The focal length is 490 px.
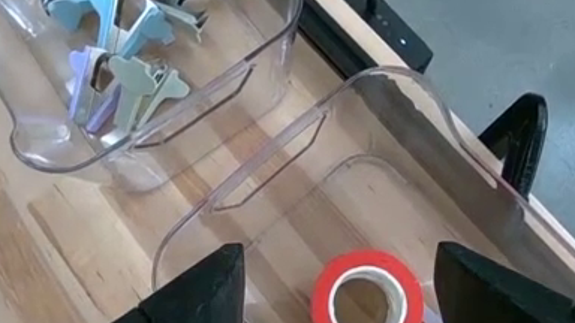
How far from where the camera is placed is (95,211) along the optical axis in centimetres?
33.6

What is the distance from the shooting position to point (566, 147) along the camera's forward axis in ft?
3.91

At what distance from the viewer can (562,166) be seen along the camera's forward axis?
3.864ft

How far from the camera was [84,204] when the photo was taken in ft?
1.11

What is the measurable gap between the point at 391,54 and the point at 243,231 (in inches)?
6.36

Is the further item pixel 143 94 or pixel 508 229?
pixel 143 94

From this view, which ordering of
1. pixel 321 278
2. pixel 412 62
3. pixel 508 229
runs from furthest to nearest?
pixel 412 62
pixel 508 229
pixel 321 278

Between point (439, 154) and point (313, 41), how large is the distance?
12.5 cm

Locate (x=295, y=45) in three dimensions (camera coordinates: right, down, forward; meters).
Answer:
(0.006, -0.086, 0.362)

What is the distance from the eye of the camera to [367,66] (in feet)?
1.10

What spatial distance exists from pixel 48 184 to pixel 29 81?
0.08 meters

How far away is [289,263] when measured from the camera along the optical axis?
1.045ft

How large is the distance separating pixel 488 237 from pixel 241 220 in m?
0.16

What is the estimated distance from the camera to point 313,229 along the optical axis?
32.4 cm

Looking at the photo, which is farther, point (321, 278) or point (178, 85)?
point (178, 85)

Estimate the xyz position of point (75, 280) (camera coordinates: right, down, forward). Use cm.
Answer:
(-14.2, 8.0, 32.3)

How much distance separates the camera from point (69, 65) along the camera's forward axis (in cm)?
36.9
